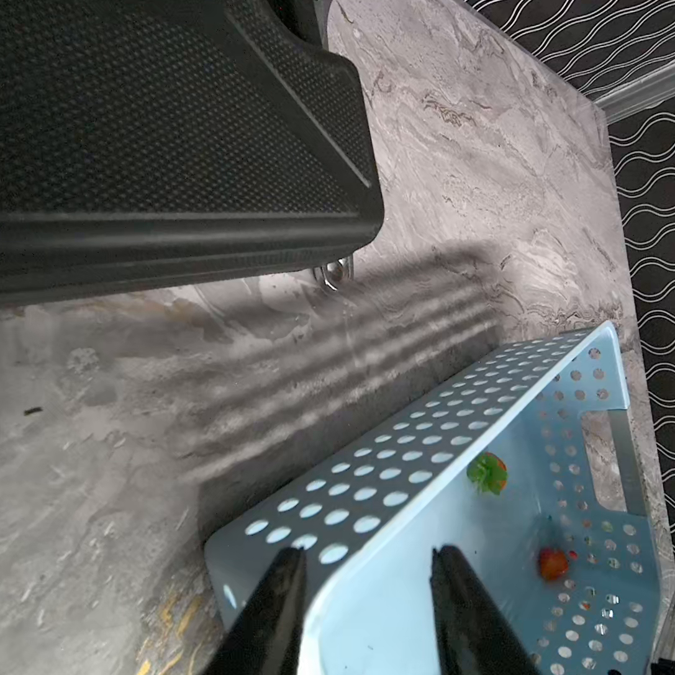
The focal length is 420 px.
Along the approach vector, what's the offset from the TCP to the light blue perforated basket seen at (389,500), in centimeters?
4.8 centimeters in the pointing direction.

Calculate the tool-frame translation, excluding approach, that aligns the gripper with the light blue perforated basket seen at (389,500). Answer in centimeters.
Move the gripper 0.5 centimeters right and 2.7 centimeters down.

